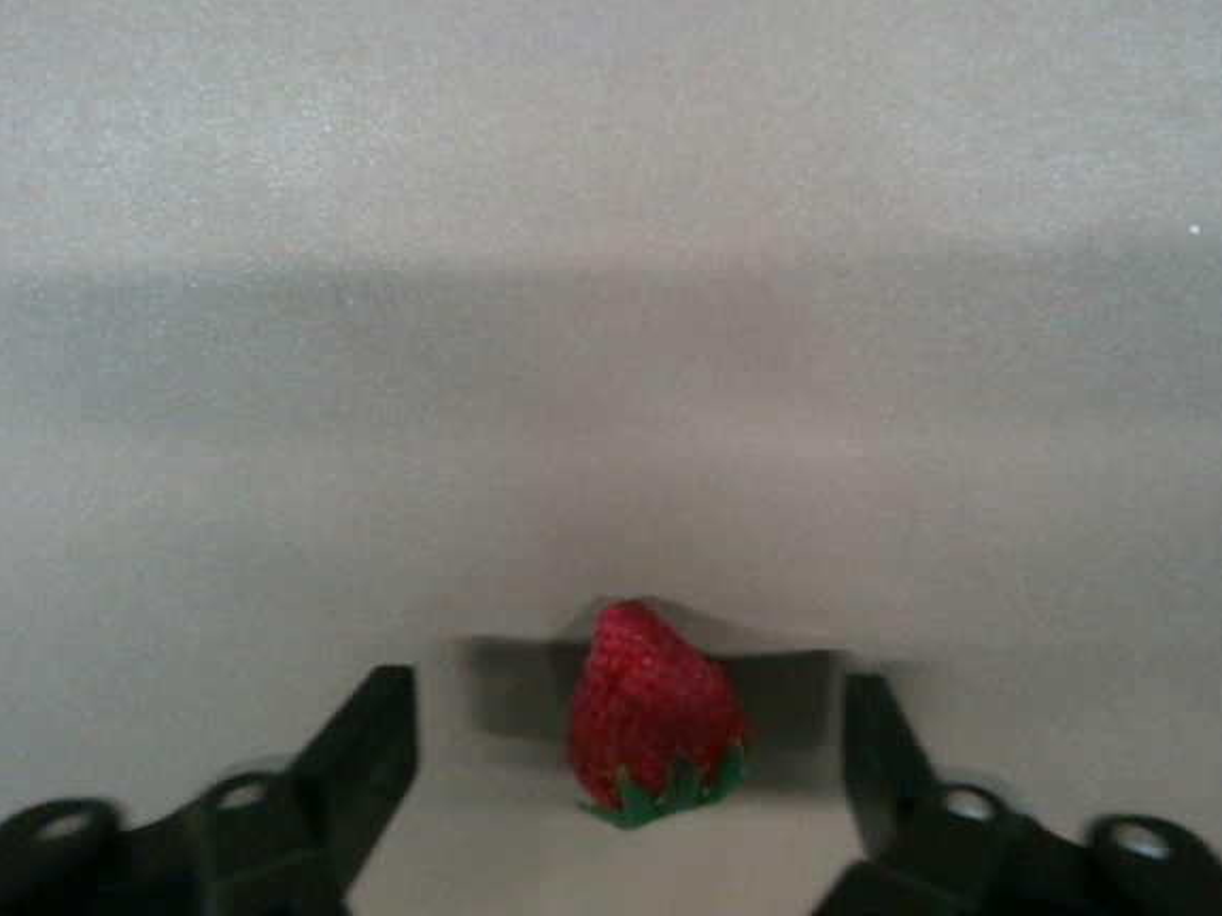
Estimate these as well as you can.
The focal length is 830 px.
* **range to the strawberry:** 13.5 cm.
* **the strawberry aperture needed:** 2.9 cm.
